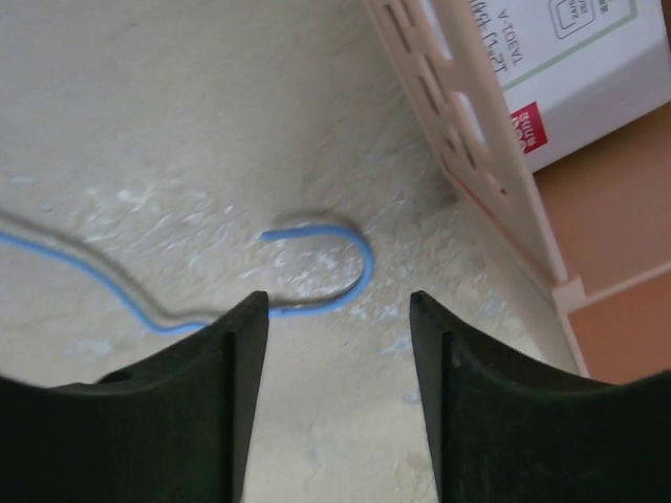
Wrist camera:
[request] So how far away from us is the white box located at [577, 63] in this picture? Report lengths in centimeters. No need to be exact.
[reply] 10 cm
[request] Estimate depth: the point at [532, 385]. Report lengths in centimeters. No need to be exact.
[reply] 7 cm
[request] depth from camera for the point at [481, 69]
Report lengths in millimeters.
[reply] 62 mm
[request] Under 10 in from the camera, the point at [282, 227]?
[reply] Yes
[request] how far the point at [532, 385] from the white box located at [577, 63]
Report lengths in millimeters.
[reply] 85 mm
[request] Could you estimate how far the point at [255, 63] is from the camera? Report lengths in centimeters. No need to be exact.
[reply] 14 cm
